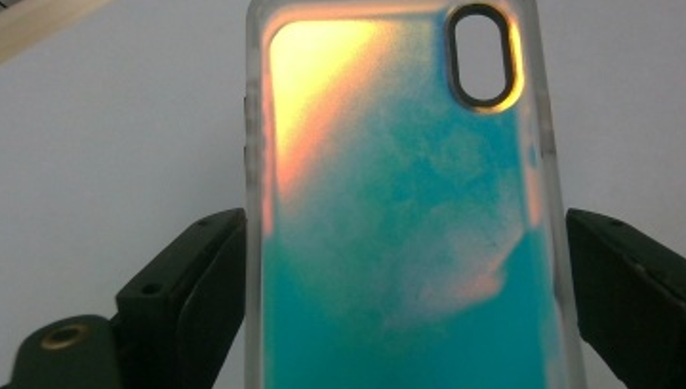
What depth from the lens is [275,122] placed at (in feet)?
0.293

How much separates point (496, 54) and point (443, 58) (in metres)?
0.140

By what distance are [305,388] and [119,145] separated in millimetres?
179

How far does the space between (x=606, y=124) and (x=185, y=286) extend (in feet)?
0.619

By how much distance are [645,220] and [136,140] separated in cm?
23.2

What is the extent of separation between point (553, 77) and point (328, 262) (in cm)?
17.1

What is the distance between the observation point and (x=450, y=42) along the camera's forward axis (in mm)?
91

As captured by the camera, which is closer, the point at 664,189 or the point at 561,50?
the point at 664,189

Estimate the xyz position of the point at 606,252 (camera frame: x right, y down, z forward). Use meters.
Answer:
(0.048, 0.010, 0.072)

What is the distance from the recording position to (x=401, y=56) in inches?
3.59

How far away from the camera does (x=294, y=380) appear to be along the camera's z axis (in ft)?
0.262

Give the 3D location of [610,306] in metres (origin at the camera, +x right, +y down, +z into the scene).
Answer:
(0.049, 0.020, 0.072)

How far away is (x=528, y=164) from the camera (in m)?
0.084

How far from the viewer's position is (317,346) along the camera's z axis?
81 millimetres

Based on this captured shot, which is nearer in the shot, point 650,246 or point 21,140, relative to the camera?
point 650,246

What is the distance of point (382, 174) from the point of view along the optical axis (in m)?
0.087

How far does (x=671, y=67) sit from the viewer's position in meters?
0.192

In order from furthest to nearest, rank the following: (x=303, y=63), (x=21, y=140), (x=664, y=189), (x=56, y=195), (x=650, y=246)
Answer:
1. (x=21, y=140)
2. (x=56, y=195)
3. (x=664, y=189)
4. (x=303, y=63)
5. (x=650, y=246)

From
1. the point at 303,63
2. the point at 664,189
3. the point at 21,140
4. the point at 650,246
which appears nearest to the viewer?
the point at 650,246

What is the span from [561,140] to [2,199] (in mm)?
261

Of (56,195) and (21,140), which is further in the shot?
(21,140)

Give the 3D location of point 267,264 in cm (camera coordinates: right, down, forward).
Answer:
(-1.5, 1.4, 8.4)

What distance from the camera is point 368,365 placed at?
0.080m
